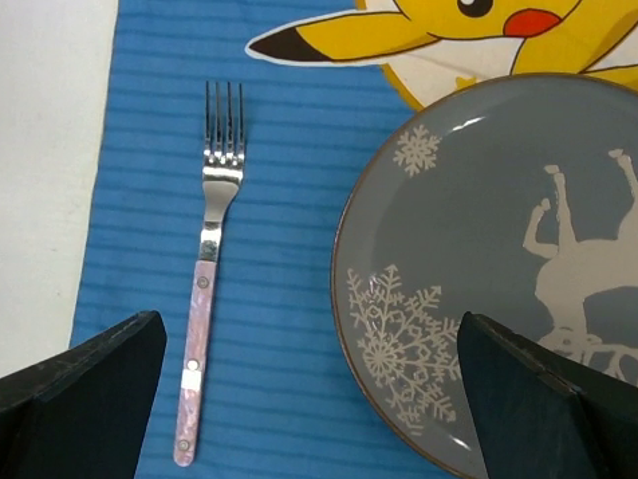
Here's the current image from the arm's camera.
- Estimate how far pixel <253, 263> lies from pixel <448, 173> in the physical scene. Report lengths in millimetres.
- About 116 millimetres
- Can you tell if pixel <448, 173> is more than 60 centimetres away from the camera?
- No
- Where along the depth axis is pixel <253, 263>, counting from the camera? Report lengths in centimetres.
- About 29.7 centimetres
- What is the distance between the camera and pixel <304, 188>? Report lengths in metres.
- About 0.297 metres
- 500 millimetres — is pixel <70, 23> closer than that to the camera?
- Yes
